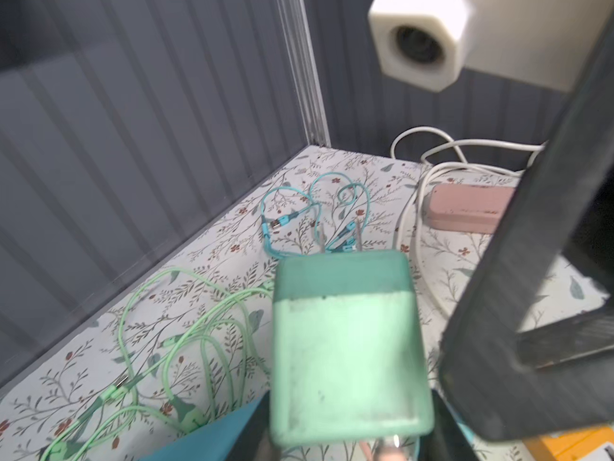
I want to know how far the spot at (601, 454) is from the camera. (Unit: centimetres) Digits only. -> 19.7
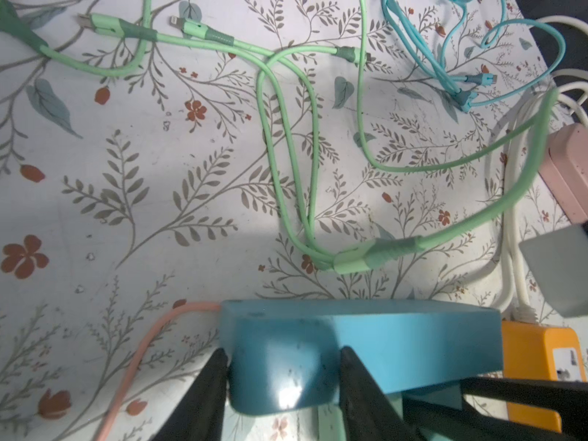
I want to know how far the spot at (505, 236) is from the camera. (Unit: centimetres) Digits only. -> 24.8
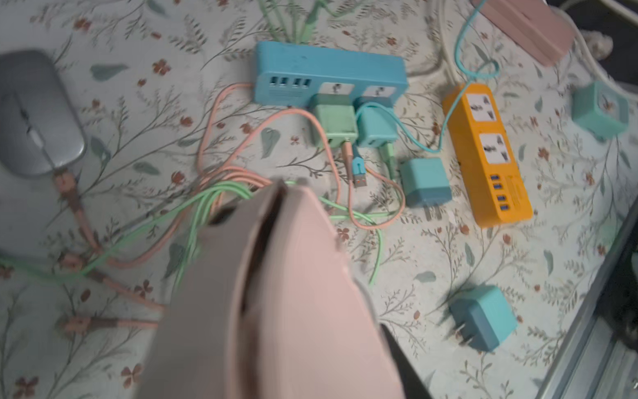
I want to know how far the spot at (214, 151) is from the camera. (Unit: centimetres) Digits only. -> 25.7
